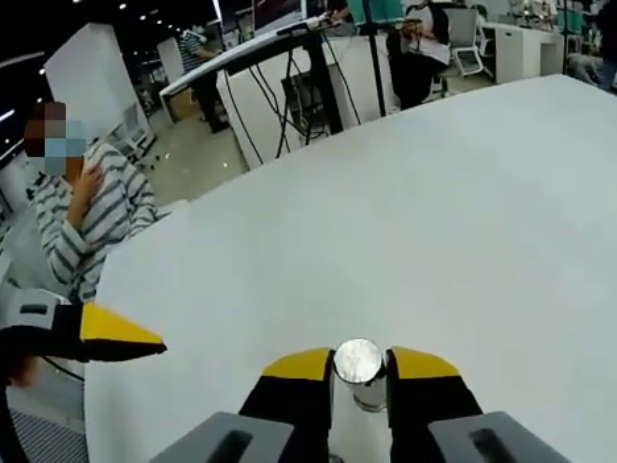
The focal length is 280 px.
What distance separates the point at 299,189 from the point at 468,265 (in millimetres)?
198

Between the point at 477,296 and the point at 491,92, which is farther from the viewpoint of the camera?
the point at 491,92

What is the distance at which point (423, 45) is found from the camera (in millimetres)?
1625

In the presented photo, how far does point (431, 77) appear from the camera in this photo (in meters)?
1.77

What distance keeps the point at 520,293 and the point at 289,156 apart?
328 millimetres

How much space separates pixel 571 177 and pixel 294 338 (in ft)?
1.06

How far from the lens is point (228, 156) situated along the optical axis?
100.37 inches

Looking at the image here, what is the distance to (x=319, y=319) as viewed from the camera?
0.19m

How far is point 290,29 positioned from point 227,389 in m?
0.43

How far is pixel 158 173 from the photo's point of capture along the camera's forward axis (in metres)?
2.88

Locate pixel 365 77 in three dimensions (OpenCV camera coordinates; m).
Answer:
(0.375, -1.086, 1.721)

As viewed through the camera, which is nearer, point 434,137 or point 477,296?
point 477,296

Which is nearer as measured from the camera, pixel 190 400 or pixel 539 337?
pixel 539 337

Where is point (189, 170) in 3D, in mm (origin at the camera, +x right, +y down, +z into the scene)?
(-1222, -600, 2608)

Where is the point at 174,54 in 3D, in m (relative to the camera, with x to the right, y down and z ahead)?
(-2.473, -3.041, 3.784)

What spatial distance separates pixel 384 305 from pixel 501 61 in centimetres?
357.0

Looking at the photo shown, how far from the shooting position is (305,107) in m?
2.31

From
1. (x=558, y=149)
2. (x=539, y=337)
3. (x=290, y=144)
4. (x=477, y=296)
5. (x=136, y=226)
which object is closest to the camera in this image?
(x=539, y=337)

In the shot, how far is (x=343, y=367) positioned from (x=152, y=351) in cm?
9.2

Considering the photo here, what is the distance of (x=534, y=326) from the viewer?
127mm

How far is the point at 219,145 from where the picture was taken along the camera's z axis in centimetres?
287.3

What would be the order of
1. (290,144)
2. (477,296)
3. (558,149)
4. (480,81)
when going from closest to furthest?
(477,296), (558,149), (290,144), (480,81)

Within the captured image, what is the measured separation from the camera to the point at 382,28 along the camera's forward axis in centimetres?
126.0
